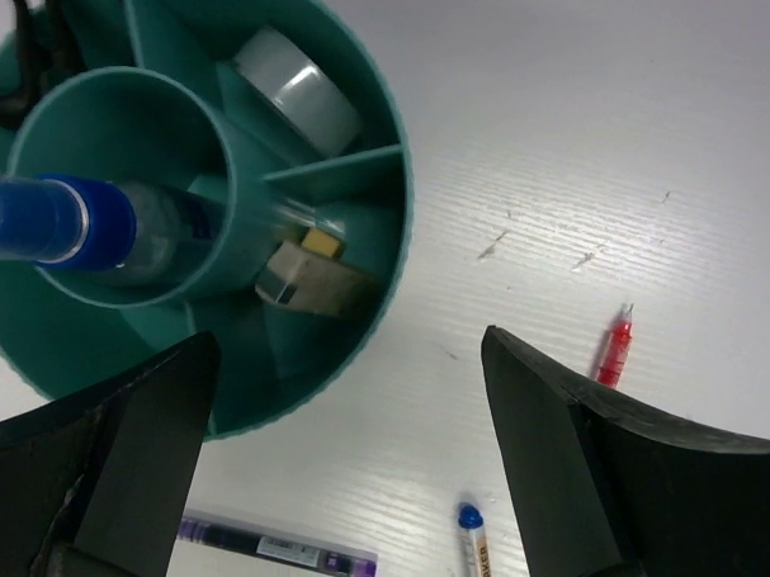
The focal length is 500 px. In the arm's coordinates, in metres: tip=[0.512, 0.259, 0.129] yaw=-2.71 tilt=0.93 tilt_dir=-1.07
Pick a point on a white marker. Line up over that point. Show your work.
White marker: pixel (472, 526)
Spot straight below the gripper: (349, 341)
Error right in the picture ≈ 0.045 m
Error up in the picture ≈ -0.091 m
Picture right, in the arm's axes = (cos(yaw), sin(yaw)) = (cos(-2.71), sin(-2.71)) = (-0.908, -0.418)
Picture up, in the arm's axes = (-sin(yaw), cos(yaw)) = (0.418, -0.908)
Move = error right × picture right + error up × picture up = 0.045 × (-0.908, -0.418) + (-0.091) × (0.418, -0.908) = (-0.079, 0.064) m
Goal = tip + move = (0.512, 0.259) + (-0.079, 0.064) = (0.433, 0.323) m
Distance to move = √((-0.079)² + 0.064²) = 0.102 m
Lined up to begin with (within 0.02 m)? 0.102 ≥ 0.02, so no
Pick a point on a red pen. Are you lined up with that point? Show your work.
Red pen: pixel (619, 343)
Spot straight below the gripper: (349, 341)
Error right in the picture ≈ 0.111 m
Error up in the picture ≈ -0.008 m
Picture right, in the arm's axes = (cos(yaw), sin(yaw)) = (cos(-2.71), sin(-2.71)) = (-0.908, -0.418)
Picture up, in the arm's axes = (-sin(yaw), cos(yaw)) = (0.418, -0.908)
Move = error right × picture right + error up × picture up = 0.111 × (-0.908, -0.418) + (-0.008) × (0.418, -0.908) = (-0.104, -0.039) m
Goal = tip + move = (0.512, 0.259) + (-0.104, -0.039) = (0.408, 0.220) m
Distance to move = √((-0.104)² + (-0.039)²) = 0.111 m
Lined up (within 0.02 m)? 0.111 ≥ 0.02, so no
